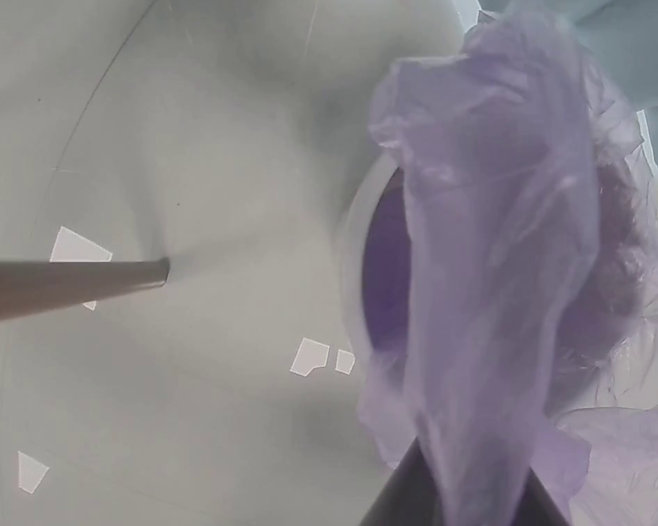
Of the two, the point at (293, 459) and the point at (557, 5), the farther is the point at (293, 459).
The estimated depth of the point at (176, 483) from the camera is 41.3 centimetres.
The direct distance between the point at (304, 515) and the point at (557, 5) works out to 69.9 centimetres.
Measured in 3D, the distance from the point at (351, 75) to the point at (176, 483) is 52.9 centimetres.
In this image, the depth of the point at (142, 312) is roughly 39.6 centimetres.
The point at (304, 515) has a depth from the camera of 43.2 centimetres.
The estimated depth of the point at (351, 75) from the camera is 39.4 centimetres.
